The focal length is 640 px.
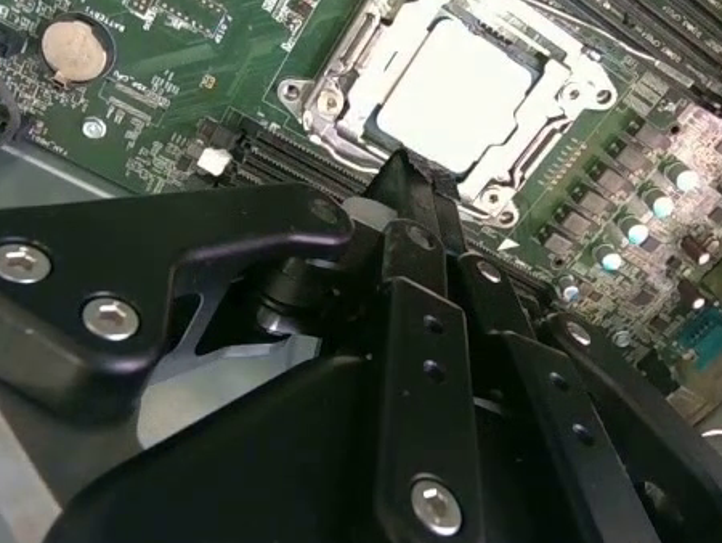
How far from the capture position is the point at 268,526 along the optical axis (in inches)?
2.54

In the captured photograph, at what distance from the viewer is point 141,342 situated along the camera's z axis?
0.237 feet

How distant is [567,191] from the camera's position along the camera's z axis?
0.791ft

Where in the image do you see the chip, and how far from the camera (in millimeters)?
[456,102], 211 millimeters

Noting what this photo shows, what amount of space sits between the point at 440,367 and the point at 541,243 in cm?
17.2

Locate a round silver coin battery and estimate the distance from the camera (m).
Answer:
[69,47], 0.199 m

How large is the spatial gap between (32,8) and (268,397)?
0.181 metres

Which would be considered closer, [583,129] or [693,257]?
[583,129]

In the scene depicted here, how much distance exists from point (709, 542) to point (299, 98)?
174 millimetres

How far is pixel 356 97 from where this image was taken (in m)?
0.210

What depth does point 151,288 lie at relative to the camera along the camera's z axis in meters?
0.079

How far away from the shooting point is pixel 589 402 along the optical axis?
9.5 centimetres

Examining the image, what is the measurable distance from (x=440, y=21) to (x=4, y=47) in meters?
0.137

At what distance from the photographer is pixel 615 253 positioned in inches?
9.77

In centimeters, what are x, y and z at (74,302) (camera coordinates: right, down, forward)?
(-3.2, 0.3, 7.2)

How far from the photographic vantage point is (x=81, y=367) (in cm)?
6.8

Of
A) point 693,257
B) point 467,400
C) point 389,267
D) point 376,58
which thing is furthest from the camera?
point 693,257

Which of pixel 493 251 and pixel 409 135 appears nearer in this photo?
pixel 409 135

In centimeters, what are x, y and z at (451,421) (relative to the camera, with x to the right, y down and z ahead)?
(1.1, 1.8, 7.9)
